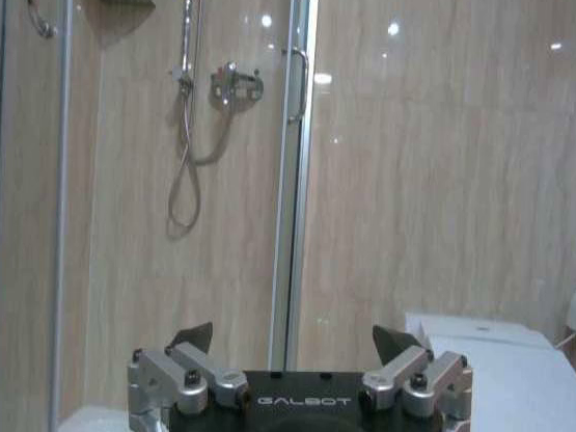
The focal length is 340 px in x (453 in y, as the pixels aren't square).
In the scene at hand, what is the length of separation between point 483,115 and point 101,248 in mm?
1603

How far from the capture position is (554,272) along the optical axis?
1.351 meters

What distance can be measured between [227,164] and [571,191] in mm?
1355

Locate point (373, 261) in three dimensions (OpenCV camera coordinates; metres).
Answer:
(0.341, 0.134, 1.367)

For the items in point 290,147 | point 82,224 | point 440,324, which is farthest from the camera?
point 82,224

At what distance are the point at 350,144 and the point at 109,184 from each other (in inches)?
39.42

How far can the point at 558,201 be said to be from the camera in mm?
1354

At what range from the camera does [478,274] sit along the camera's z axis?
1.358 metres

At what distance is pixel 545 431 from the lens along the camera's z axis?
79.4cm

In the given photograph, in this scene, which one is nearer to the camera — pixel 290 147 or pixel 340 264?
pixel 290 147

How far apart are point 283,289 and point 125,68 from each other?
3.283 ft

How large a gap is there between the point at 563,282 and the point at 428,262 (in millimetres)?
520

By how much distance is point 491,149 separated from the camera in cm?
136.3

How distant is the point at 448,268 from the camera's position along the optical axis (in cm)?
136.1

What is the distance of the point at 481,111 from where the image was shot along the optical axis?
136.5cm

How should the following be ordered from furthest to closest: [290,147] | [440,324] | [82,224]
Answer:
[82,224] → [440,324] → [290,147]

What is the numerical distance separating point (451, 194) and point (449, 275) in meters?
0.242

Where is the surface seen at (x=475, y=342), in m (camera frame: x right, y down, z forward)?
(0.572, 0.288, 1.042)

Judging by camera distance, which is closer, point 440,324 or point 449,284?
point 440,324

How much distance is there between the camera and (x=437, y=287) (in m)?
1.360

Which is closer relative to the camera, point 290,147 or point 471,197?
point 290,147

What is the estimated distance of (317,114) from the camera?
1.344 m

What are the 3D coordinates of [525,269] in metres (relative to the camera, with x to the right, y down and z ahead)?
(0.935, 0.158, 1.354)
